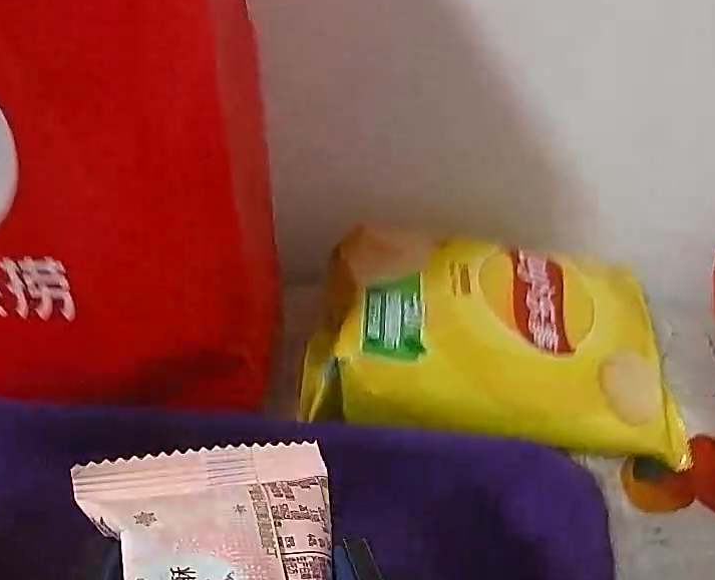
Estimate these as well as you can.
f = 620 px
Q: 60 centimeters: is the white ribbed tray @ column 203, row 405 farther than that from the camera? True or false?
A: I can't see the white ribbed tray here.
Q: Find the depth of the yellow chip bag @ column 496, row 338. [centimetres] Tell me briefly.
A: It's 26.8 centimeters away.
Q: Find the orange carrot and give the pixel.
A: I don't see an orange carrot.
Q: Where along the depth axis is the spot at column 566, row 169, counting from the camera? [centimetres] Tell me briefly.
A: Roughly 33.3 centimeters from the viewpoint.
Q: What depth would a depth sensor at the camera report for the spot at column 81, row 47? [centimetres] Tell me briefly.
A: I'd say 15.2 centimeters.
